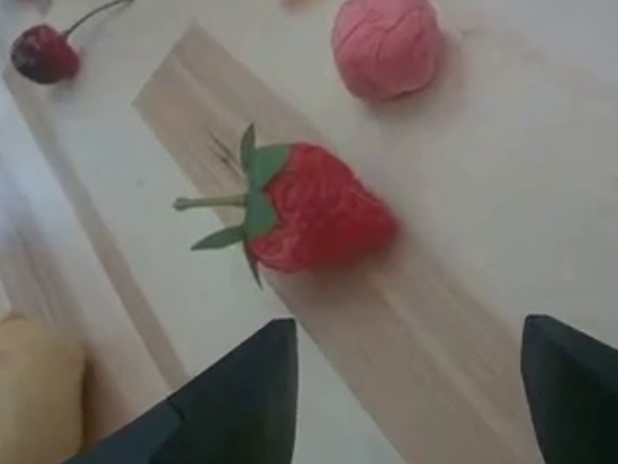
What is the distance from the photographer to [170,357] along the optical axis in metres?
0.188

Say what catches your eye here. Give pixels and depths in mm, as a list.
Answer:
- pink ball [385, 41]: 151 mm
- cherry [45, 53]: 257 mm
- strawberry [309, 213]: 143 mm

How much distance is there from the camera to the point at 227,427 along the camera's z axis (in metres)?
0.068

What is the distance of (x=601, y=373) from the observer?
0.259 ft

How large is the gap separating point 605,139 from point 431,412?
0.228ft

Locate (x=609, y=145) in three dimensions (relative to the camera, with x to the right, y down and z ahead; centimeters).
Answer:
(6.4, -1.8, 13.0)

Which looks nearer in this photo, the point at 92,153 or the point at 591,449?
the point at 591,449

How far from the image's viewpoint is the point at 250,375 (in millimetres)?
82

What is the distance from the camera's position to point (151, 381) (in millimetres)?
190

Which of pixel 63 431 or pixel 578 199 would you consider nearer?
pixel 578 199

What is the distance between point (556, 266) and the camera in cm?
13.0

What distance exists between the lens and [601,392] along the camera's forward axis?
7.6 centimetres

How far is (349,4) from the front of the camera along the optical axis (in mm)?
158

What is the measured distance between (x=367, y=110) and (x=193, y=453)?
125mm

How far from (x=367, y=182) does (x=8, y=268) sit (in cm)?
16.1

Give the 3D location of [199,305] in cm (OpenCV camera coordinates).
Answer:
(-3.1, 2.1, 18.7)

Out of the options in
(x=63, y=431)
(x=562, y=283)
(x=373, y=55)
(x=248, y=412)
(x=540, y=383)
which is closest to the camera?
(x=248, y=412)

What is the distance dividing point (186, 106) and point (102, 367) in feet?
0.294
